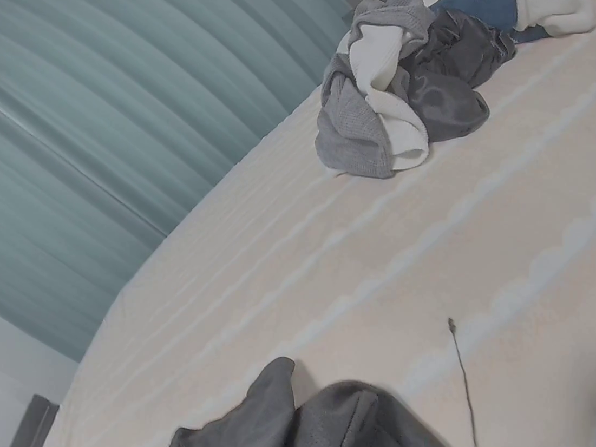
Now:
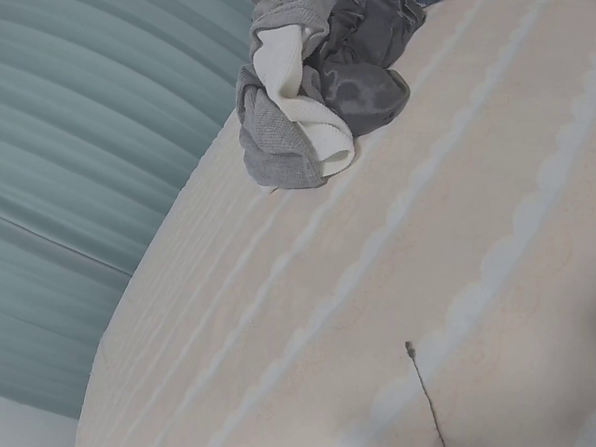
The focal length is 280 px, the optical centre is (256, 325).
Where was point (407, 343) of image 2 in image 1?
[450, 320]
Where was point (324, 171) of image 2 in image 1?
[395, 164]
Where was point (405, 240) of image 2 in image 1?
[462, 234]
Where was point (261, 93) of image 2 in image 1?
[349, 81]
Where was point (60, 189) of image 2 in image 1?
[119, 136]
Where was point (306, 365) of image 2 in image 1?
[345, 328]
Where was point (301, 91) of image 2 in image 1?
[390, 88]
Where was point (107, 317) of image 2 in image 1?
[133, 271]
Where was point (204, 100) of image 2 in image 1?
[279, 84]
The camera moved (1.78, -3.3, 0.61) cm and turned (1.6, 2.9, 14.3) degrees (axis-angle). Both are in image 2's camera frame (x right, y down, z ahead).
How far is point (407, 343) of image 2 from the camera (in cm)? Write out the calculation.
Same point in image 1: (450, 320)
Lens distortion: too large to triangulate
Estimated depth ≈ 13.1 cm
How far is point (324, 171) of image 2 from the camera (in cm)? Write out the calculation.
Same point in image 1: (395, 164)
Lens distortion: too large to triangulate
Estimated depth ≈ 23.8 cm
